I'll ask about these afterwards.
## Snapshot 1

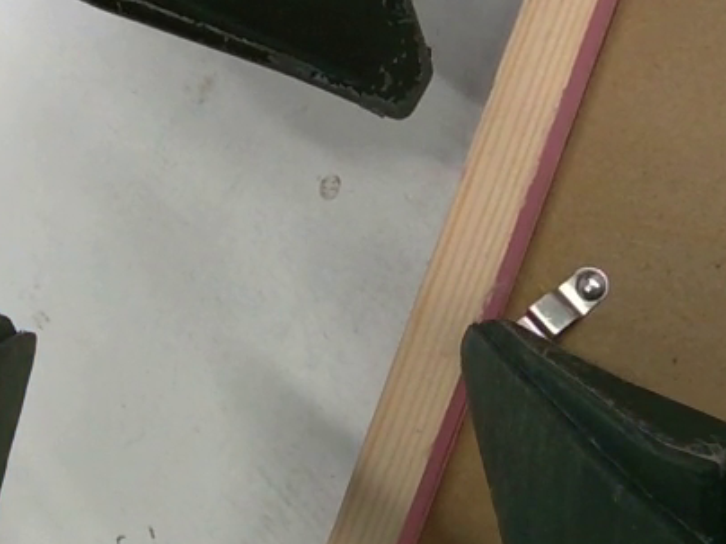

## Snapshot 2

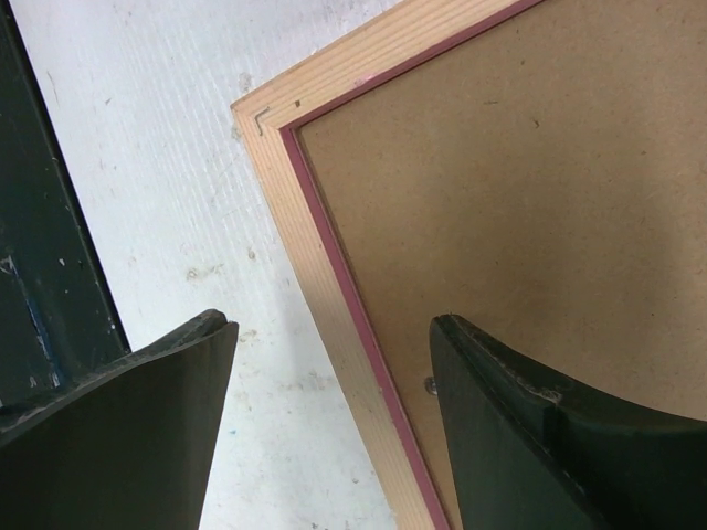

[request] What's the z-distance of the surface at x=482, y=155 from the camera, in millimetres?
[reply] 146
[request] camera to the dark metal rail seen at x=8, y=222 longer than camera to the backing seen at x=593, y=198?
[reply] Yes.
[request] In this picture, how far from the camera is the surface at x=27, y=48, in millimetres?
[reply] 226
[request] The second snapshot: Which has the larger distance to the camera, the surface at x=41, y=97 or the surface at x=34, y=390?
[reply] surface at x=34, y=390
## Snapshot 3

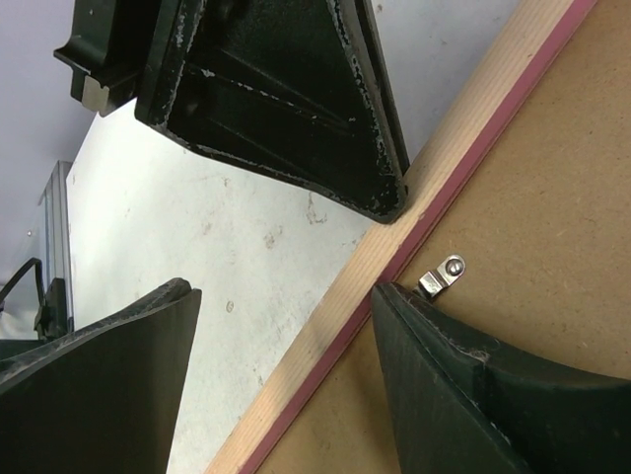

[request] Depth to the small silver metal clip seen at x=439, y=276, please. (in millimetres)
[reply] 143
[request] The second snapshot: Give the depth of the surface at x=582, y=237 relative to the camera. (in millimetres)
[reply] 141
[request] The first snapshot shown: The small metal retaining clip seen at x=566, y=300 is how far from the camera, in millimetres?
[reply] 164
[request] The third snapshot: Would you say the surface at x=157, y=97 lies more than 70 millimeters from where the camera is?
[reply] Yes.
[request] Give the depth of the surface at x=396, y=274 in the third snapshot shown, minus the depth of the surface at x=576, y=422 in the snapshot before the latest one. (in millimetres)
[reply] 87
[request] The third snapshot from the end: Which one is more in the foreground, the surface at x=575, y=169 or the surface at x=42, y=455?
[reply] surface at x=575, y=169
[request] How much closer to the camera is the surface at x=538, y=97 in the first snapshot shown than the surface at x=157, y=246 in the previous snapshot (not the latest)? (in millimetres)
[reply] 60
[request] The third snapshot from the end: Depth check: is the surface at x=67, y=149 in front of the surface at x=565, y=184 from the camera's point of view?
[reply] No.
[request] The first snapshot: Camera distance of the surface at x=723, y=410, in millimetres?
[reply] 150
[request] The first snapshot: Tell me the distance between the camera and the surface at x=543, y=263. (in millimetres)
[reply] 169
